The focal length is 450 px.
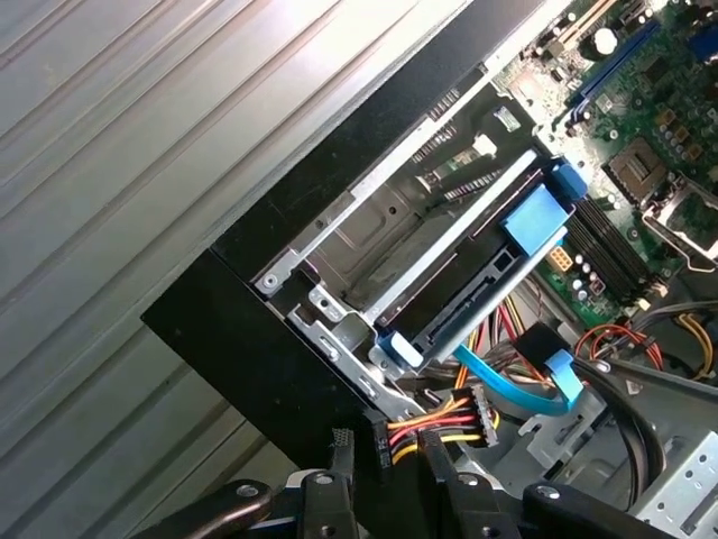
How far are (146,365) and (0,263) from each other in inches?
4.77

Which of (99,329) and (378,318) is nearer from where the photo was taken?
(378,318)

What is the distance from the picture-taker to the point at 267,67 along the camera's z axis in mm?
329

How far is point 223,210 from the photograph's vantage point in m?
0.328

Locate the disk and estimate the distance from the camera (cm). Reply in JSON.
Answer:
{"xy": [461, 282], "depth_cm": 19.4}

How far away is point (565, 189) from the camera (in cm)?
19.3

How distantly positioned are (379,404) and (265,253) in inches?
2.90

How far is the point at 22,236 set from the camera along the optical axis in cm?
30.7

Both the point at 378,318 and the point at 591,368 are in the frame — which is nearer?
the point at 378,318

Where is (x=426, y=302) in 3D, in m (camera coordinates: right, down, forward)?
(0.029, 0.012, 0.192)

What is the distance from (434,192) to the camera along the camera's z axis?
0.333 metres

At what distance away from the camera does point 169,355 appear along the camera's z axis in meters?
0.325

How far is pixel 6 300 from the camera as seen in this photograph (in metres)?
0.307

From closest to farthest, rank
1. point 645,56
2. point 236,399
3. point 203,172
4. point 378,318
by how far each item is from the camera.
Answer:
point 236,399, point 378,318, point 203,172, point 645,56

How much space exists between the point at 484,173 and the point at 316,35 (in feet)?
0.592

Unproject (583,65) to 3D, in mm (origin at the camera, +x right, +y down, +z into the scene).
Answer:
(177, -165, 346)

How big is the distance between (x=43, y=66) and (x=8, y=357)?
0.205 meters

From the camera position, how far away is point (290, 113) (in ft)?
1.092
